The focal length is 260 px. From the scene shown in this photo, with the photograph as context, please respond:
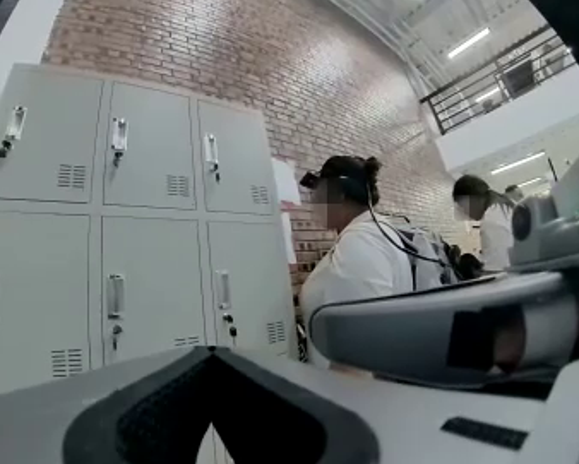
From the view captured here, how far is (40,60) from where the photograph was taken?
0.702m

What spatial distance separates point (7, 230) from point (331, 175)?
1000mm

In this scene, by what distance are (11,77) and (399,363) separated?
950 mm

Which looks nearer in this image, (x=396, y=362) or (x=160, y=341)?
(x=396, y=362)

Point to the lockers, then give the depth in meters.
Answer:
[112,242], 0.511 meters

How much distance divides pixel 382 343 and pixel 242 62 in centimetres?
208.4

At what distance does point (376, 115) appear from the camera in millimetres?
3150

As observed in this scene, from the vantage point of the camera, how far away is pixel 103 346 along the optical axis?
17.41 inches

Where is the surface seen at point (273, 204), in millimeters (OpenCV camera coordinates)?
(-55, -96, 912)

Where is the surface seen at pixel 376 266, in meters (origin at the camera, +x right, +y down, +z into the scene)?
(0.222, 0.086, 0.679)

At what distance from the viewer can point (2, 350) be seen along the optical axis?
28.4 cm

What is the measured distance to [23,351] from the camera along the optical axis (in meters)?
0.316

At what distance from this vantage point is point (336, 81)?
8.791ft

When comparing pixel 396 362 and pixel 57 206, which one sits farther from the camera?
pixel 57 206

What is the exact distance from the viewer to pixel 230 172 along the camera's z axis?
0.817 metres

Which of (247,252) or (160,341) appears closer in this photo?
(160,341)

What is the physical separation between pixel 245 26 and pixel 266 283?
223.0 centimetres

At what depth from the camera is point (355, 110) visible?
275.9 centimetres
